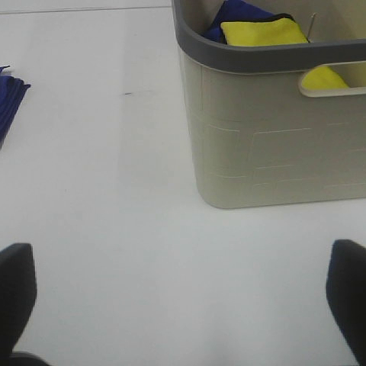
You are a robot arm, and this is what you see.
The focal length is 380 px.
Operator: how far forward must the claw go to be level with the yellow cloth at <268, 31>
Reply in plain English.
Robot: 16.6 in ahead.
Operator: Work out how far left or right the yellow cloth at <268, 31> is from the claw. Reply in plain English.
Robot: From here, 4.8 in to the right.
Operator: vertical offset of the yellow cloth at <268, 31> from the tool axis in the tool frame? Reply in plain English.
Robot: About 2.5 in up.
